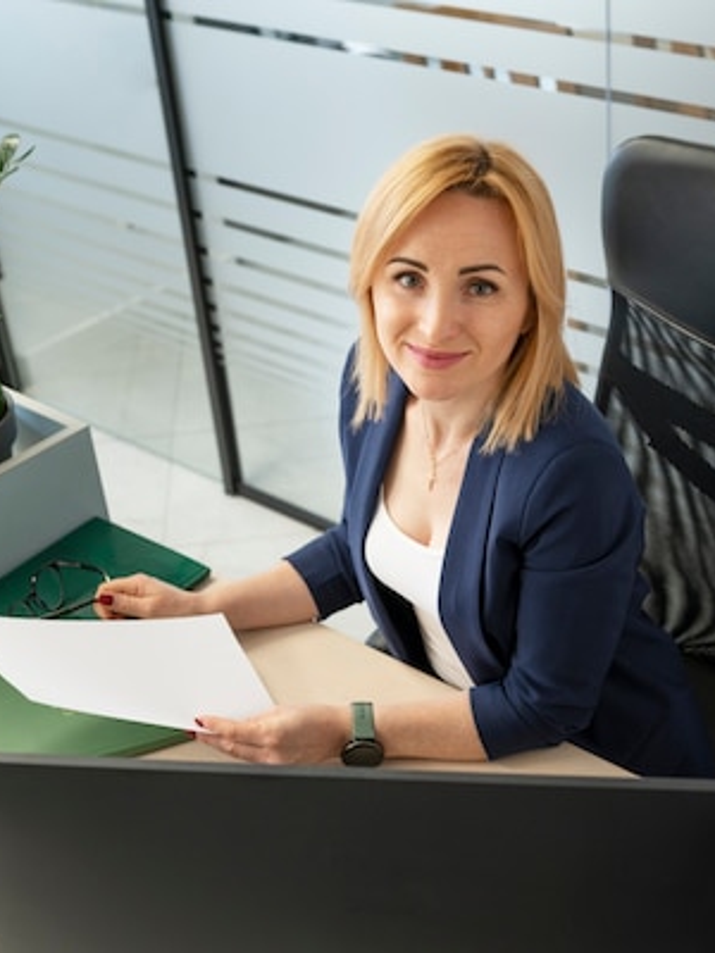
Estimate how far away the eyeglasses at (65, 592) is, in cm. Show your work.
Edges: (7, 613), (110, 574)
Real size ≈ 14.0 cm
Size in pixels = √((110 - 7)² + (613 - 574)²) = 110 px
Focal length ≈ 1390 px
Distance from the camera = focal length × real size / size in pixels = 1390 × 14.0 / 110 = 176.9 cm
